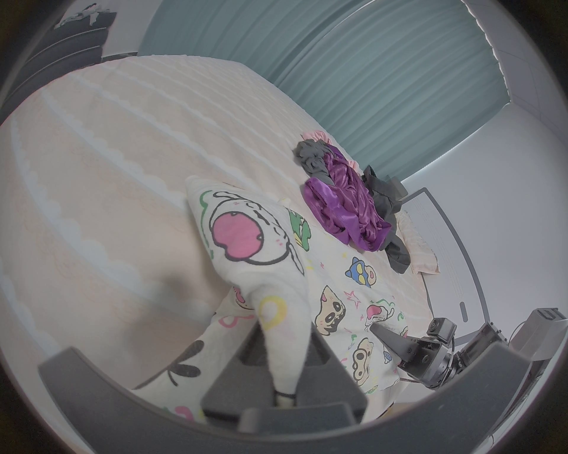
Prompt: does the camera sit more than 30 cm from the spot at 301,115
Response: Yep.

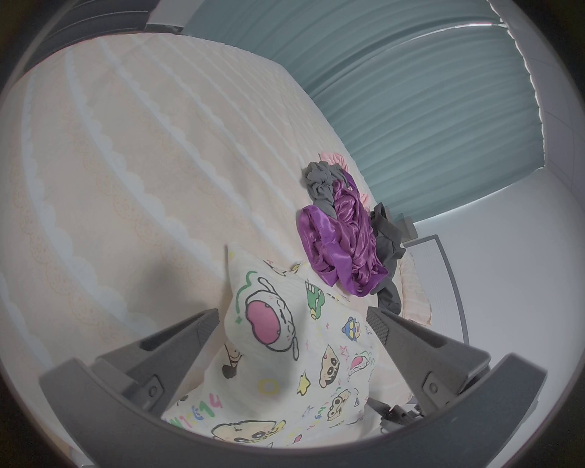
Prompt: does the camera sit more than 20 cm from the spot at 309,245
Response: Yep.

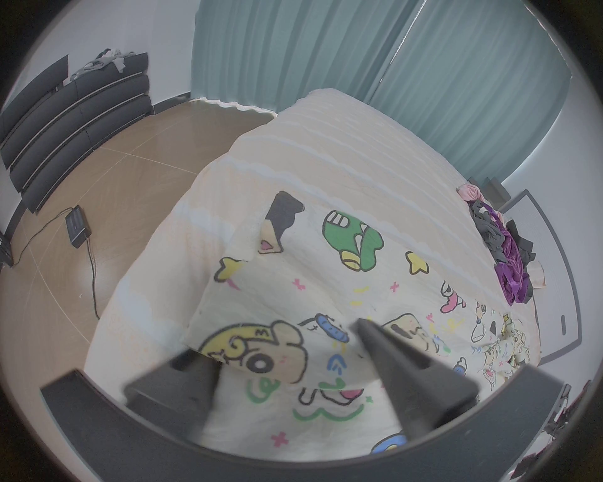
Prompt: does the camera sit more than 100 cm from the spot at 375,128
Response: Nope.

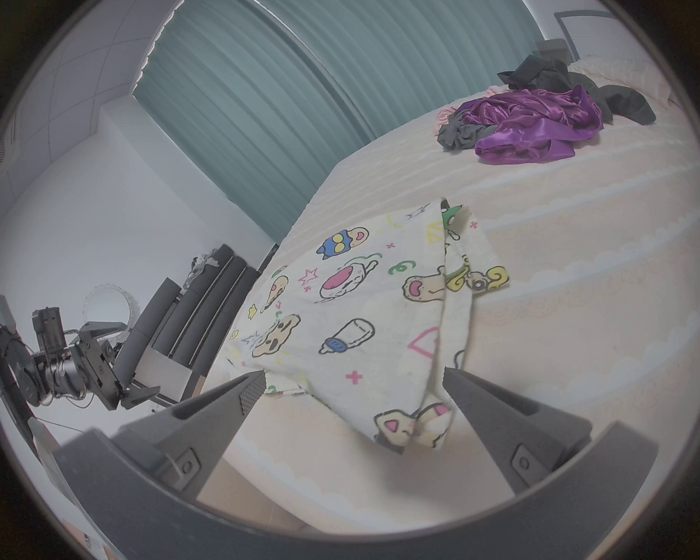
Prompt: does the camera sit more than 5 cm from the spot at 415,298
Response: Yep.

